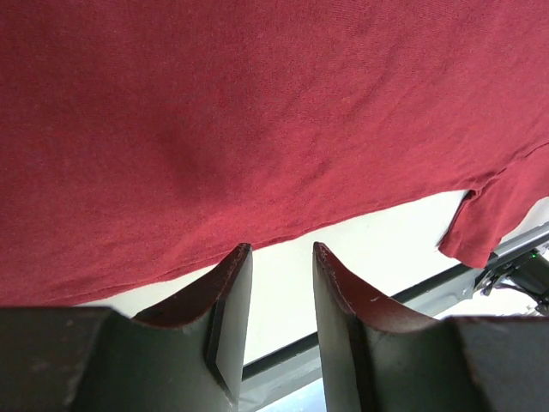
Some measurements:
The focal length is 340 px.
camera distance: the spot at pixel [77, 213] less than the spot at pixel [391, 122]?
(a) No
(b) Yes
b
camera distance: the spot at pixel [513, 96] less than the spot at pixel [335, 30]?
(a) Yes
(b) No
b
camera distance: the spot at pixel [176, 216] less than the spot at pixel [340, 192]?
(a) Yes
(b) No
a
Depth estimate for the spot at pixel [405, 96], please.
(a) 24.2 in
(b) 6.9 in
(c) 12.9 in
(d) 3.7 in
b
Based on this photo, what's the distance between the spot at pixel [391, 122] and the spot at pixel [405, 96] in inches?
0.6 in
